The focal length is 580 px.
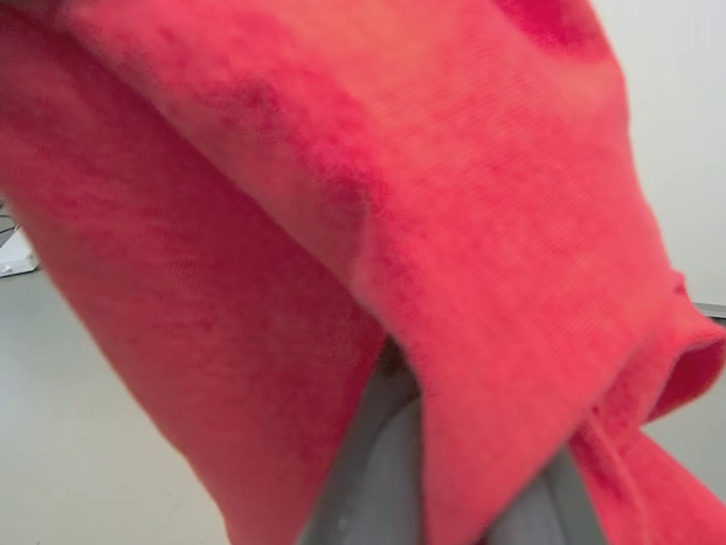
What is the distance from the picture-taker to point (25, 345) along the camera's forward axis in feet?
3.393

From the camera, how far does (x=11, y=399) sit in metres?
0.934

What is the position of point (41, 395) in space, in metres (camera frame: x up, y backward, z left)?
(-0.182, -0.927, 0.471)

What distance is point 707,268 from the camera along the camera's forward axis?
645mm

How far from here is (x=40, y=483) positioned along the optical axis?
31.26 inches

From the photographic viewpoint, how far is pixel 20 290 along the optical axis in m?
1.173

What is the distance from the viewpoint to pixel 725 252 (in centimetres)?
62.2

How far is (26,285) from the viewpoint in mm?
1183

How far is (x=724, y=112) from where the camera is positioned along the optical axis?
531 millimetres

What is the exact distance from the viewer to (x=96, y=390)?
91.2 centimetres
